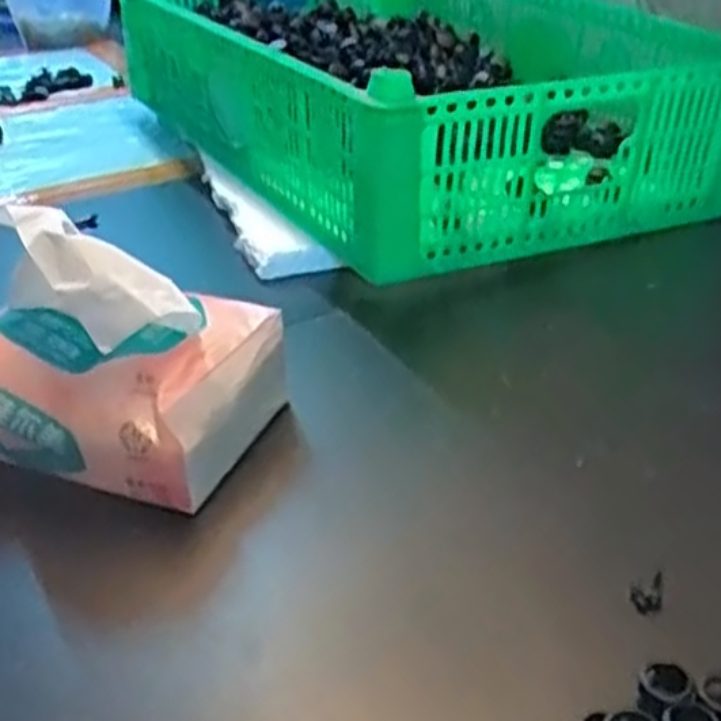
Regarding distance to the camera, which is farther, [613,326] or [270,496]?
[613,326]

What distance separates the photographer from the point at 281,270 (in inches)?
23.67

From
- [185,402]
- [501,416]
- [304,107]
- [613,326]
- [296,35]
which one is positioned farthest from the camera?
[296,35]

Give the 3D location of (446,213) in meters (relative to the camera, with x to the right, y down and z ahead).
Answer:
(0.048, -0.082, 0.559)

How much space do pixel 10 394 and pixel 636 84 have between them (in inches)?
15.22

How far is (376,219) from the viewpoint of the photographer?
1.776 ft

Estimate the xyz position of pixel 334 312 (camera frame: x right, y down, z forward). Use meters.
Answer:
(-0.014, -0.026, 0.547)

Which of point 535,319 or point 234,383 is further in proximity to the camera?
point 535,319

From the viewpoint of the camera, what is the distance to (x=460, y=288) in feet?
1.867

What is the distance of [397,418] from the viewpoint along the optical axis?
0.468 meters

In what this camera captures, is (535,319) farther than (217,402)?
Yes

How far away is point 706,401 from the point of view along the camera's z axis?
459 mm

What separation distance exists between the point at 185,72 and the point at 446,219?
0.303m

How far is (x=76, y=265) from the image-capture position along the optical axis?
399mm

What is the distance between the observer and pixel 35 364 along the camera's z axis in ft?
1.399

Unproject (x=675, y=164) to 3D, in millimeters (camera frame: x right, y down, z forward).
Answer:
(196, -122, 629)

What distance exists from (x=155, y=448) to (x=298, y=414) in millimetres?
92

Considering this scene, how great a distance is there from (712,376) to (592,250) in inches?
6.04

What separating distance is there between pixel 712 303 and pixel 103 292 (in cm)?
32.2

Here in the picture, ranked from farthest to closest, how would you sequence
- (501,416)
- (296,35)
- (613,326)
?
1. (296,35)
2. (613,326)
3. (501,416)

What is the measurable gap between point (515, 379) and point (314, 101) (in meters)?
0.208

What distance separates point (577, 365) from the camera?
49.6 cm

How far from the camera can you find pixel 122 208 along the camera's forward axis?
2.373ft
